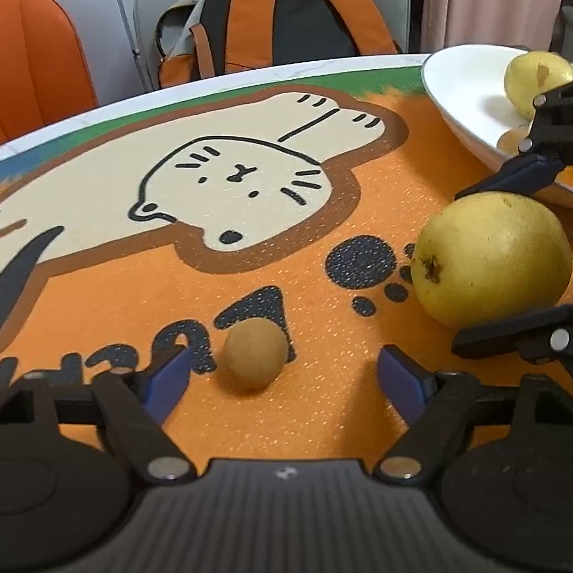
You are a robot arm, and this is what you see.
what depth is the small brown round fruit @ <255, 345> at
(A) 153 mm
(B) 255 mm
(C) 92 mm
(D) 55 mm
A
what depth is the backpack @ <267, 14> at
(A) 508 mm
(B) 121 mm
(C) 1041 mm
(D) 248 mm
A
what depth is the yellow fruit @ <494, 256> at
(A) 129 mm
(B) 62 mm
A
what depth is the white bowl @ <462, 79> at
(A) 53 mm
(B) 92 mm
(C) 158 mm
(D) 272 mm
D
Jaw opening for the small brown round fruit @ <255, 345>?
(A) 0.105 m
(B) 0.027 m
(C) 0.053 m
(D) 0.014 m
B
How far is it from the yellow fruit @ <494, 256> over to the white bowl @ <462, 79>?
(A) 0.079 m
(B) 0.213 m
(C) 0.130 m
B
